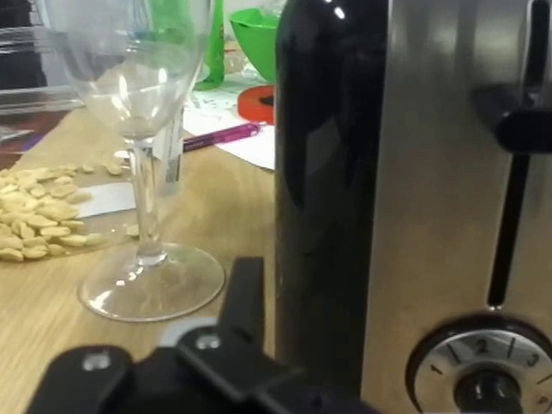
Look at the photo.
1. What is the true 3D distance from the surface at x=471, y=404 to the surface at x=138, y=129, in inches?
8.2 inches
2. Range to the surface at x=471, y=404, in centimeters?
20.8 centimeters
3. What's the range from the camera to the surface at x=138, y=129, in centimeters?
32.4 centimeters
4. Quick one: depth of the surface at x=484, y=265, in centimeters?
19.8 centimeters
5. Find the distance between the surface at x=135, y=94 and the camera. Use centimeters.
31.8 centimeters
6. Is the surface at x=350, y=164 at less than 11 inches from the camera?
Yes
